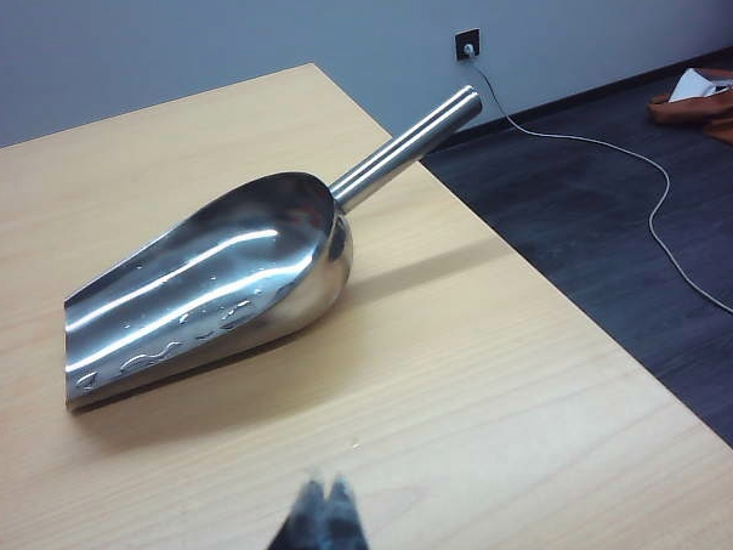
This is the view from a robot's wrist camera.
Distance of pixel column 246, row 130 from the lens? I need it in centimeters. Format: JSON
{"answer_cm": 54.7}
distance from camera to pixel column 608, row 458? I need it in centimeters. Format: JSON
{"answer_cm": 21.3}
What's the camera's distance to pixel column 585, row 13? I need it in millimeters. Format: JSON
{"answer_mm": 1951}
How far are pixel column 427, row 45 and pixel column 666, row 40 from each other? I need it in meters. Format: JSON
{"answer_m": 1.039}
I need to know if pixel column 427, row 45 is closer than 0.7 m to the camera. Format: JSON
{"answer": false}
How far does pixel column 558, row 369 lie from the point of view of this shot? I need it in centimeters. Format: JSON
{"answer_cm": 25.1}
